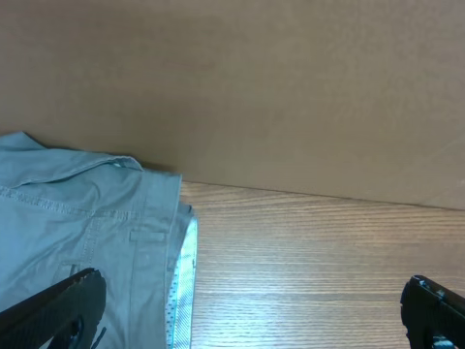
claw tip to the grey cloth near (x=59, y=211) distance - 34.8 cm
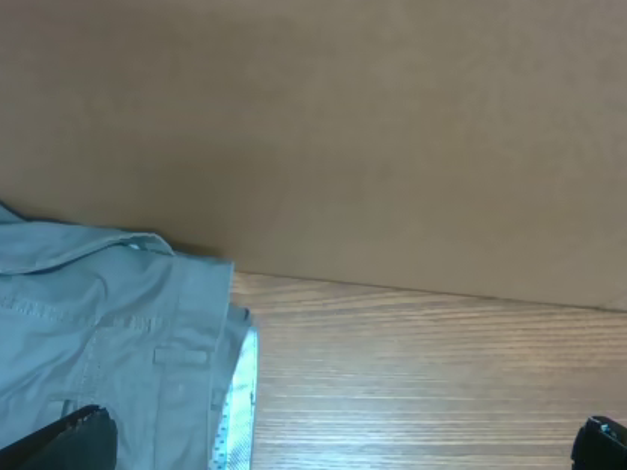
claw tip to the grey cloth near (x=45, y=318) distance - 34.8 cm
